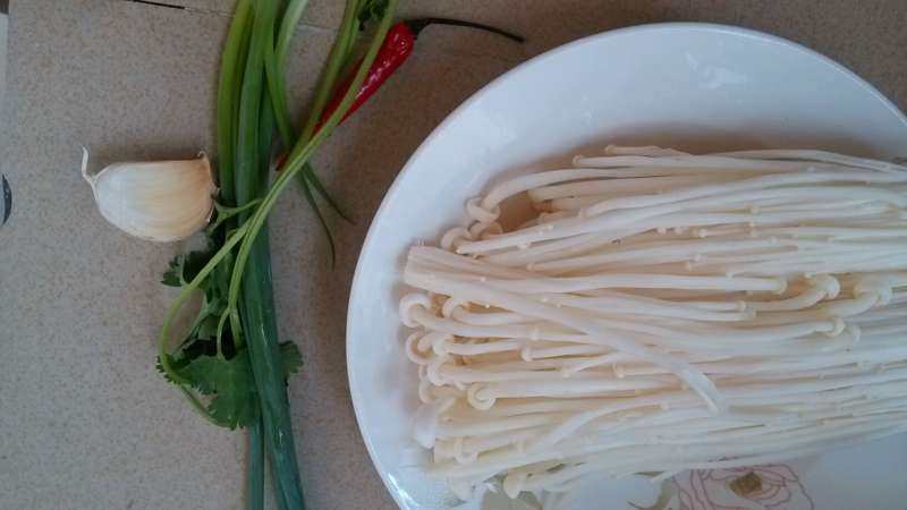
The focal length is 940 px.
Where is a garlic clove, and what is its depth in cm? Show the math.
Position in the image: (154, 196)
Edges: (92, 190), (213, 202)
Apparent span = √((213 − 92)² + (202 − 190)²) = 122 px
Real span ≈ 3.5 cm
Distance from the camera = focal length × real span ÷ apparent span = 940 × 3.5 ÷ 122 = 27.0 cm
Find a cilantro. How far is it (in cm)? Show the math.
Position in the image: (227, 379)
Edges: (158, 371), (296, 372)
Apparent span = √((296 − 158)² + (372 − 371)²) = 138 px
Real span ≈ 4.0 cm
Distance from the camera = focal length × real span ÷ apparent span = 940 × 4.0 ÷ 138 = 27.2 cm
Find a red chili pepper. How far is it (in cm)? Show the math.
Position in the image: (389, 64)
Edges: (278, 159), (480, 23)
Apparent span = √((480 − 278)² + (159 − 23)²) = 244 px
Real span ≈ 6.9 cm
Distance from the camera = focal length × real span ÷ apparent span = 940 × 6.9 ÷ 244 = 26.6 cm
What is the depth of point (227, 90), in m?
0.270
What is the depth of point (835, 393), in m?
0.256
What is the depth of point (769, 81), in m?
0.257
